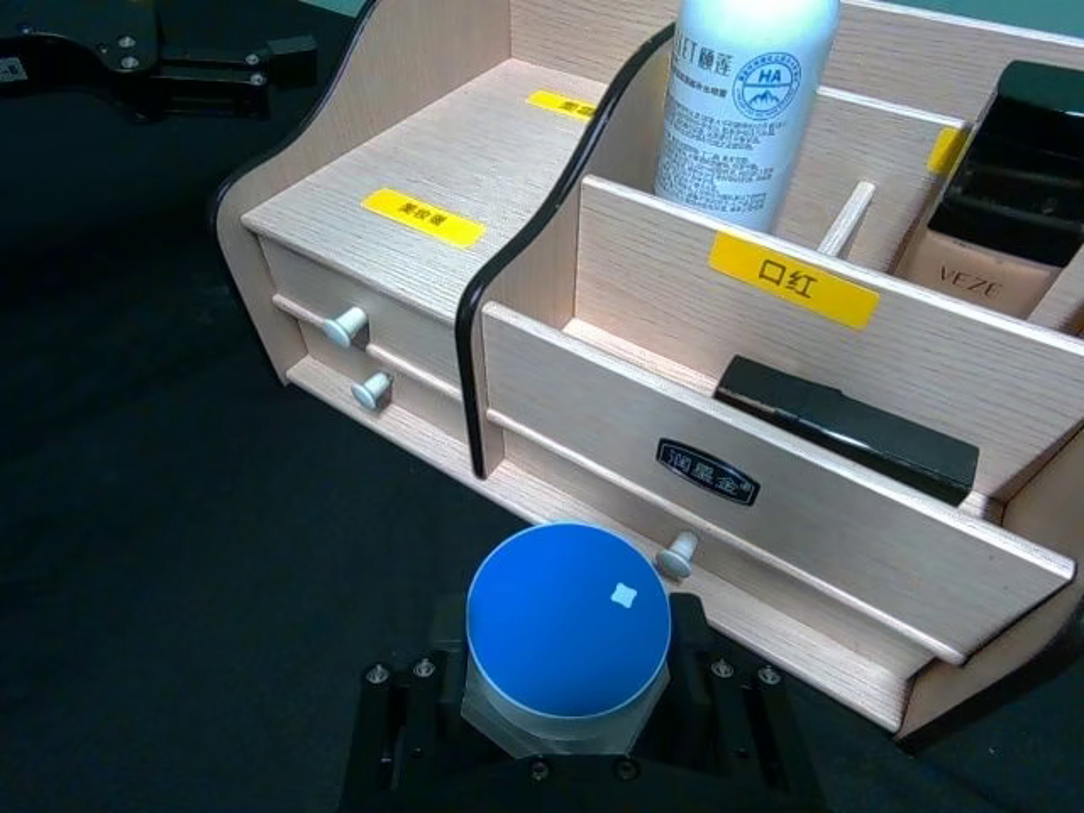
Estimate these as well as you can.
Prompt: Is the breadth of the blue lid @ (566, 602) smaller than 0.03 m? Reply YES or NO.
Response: NO

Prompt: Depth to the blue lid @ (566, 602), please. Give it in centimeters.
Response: From where the picture was taken, the blue lid @ (566, 602) is about 15.8 cm away.

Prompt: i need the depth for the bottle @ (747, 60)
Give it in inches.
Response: From the lens, the bottle @ (747, 60) is about 7.0 in away.

